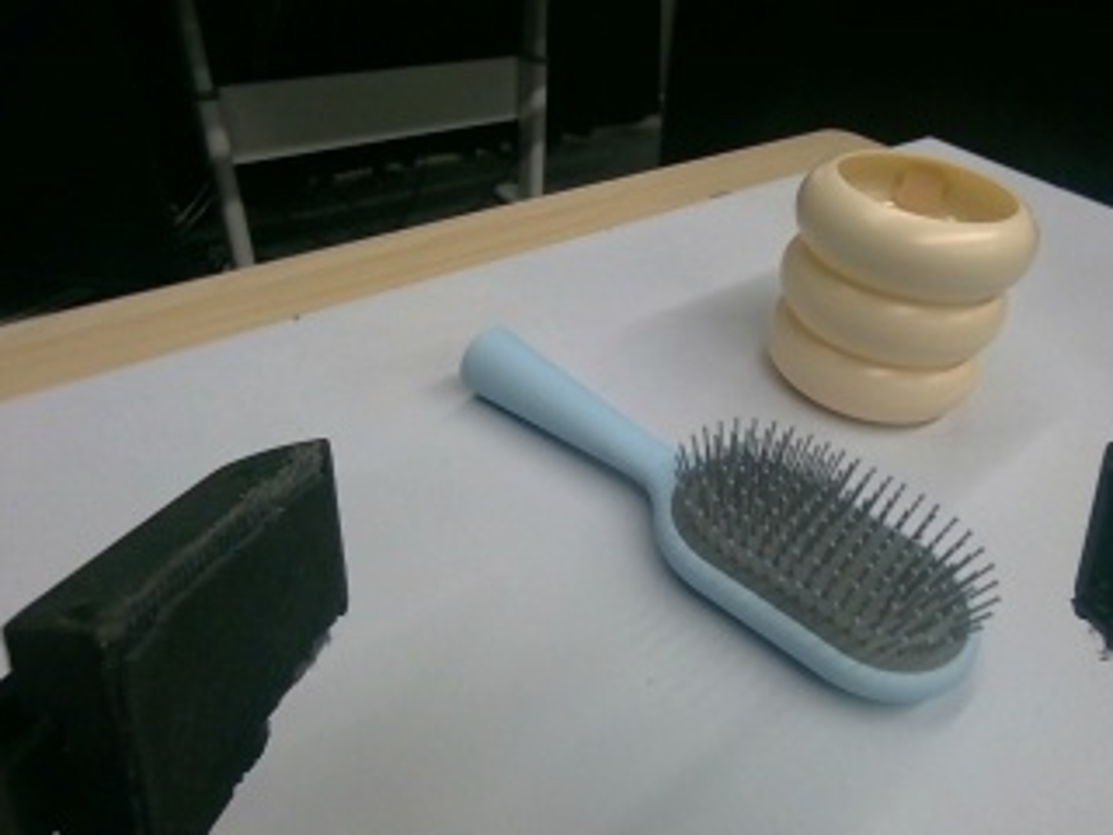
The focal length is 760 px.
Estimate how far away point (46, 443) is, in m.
0.284
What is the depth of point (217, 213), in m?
1.603
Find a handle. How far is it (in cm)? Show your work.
Pixel: (506, 374)
Edges: (553, 434), (587, 386)
Size in the image = √((587 − 553)² + (434 − 386)²) = 59 px
Real size ≈ 2.4 cm
Depth = focal length × real size / size in the image = 760 × 2.4 / 59 = 30.9 cm
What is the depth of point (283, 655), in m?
0.074
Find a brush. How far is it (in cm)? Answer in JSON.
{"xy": [798, 541], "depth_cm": 25.6}
